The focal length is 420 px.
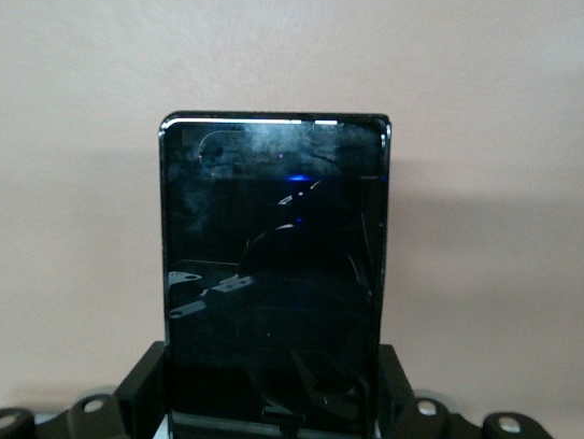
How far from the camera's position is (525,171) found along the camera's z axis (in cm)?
23.9

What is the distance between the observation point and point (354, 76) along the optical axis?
231mm

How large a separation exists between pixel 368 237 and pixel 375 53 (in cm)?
13.3

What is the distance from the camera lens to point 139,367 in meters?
0.136

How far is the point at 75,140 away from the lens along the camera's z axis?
245mm

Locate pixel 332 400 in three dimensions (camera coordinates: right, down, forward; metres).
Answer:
(0.015, 0.065, 0.150)

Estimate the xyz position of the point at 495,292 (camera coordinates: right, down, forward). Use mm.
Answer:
(127, 45, 256)

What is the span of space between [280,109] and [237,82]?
28 millimetres

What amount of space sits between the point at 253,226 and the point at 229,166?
22 mm

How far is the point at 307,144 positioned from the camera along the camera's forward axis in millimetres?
137

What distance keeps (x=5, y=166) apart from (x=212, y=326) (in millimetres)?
188

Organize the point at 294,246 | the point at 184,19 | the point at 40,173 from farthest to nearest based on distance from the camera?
the point at 40,173 → the point at 184,19 → the point at 294,246

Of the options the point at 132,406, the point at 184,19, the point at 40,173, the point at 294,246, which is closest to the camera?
the point at 132,406

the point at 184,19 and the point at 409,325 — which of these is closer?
the point at 184,19

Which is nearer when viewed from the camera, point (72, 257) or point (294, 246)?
point (294, 246)

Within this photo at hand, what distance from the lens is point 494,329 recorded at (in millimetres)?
261

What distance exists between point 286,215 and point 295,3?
143mm

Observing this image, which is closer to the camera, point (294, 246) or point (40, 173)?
point (294, 246)

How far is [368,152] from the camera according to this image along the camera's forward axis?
13.5 cm

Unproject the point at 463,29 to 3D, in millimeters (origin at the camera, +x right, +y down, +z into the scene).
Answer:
(94, -105, 223)

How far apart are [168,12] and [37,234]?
0.155m

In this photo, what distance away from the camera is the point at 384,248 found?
0.142 metres

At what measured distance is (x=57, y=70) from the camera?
0.236 metres
